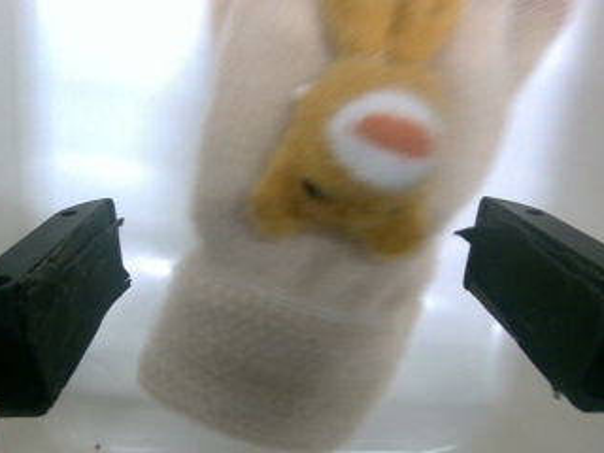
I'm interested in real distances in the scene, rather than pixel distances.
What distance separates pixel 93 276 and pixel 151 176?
2.40 inches

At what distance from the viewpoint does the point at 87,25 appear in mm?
123

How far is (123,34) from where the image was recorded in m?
0.12

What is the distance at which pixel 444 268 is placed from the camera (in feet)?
0.54

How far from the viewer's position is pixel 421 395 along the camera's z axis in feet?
0.57

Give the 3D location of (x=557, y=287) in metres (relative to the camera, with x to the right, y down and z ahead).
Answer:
(0.046, 0.011, 0.077)

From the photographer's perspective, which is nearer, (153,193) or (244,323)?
(244,323)

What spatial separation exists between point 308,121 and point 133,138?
0.224ft

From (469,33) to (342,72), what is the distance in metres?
0.03

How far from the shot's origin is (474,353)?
17.4 cm

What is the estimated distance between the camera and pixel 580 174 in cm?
16.7

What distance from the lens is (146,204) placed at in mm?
137

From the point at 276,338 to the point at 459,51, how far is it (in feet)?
0.27

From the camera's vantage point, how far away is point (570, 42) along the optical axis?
0.513 feet

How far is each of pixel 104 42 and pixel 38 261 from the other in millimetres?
90

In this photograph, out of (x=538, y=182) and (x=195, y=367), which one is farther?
(x=538, y=182)

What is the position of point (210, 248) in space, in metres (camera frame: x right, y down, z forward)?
(-0.024, 0.006, 0.105)

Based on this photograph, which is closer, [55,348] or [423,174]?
[55,348]

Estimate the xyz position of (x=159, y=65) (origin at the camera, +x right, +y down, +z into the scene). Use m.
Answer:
(-0.047, -0.053, 0.129)

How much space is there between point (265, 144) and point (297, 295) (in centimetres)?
3.8

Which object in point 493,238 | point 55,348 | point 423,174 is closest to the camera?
point 55,348

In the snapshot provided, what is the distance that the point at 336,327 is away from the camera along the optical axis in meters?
0.11

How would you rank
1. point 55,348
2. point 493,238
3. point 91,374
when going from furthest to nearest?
point 91,374 > point 493,238 > point 55,348
